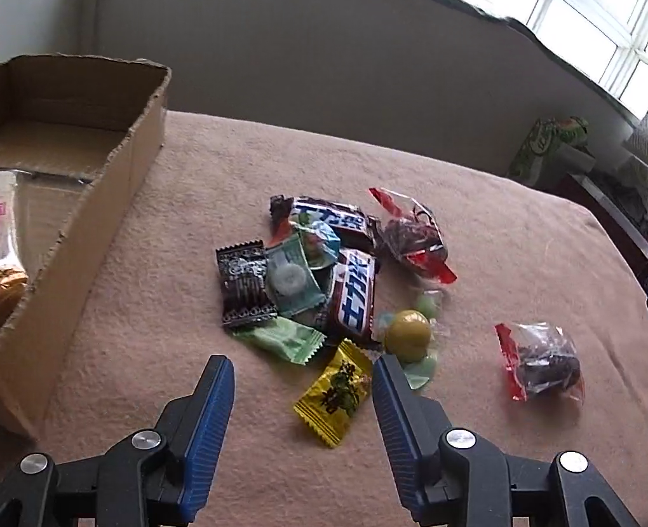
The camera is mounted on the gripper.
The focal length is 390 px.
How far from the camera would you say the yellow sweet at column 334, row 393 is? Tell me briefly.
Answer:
17.5 cm from the camera.
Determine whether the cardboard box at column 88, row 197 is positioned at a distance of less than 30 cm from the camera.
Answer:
yes
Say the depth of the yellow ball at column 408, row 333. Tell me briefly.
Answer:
Approximately 21.0 cm.
